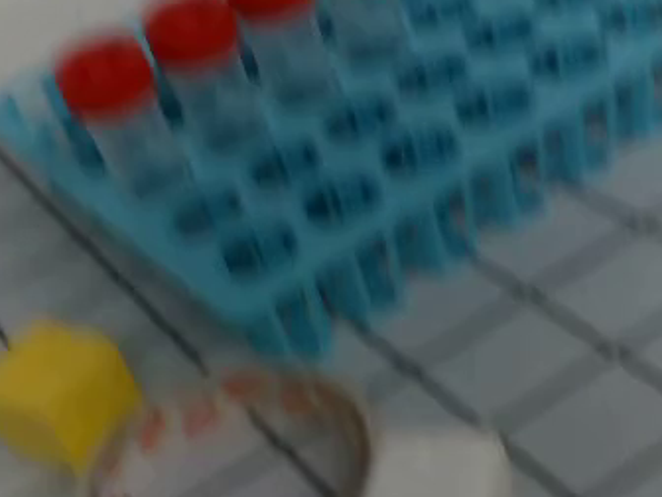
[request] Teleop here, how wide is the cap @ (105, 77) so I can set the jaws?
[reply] approx. 2.9cm
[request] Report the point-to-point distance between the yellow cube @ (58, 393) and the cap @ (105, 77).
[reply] approx. 10.2cm
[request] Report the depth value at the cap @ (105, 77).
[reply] approx. 38.4cm
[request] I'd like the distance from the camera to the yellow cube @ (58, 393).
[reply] approx. 37.6cm
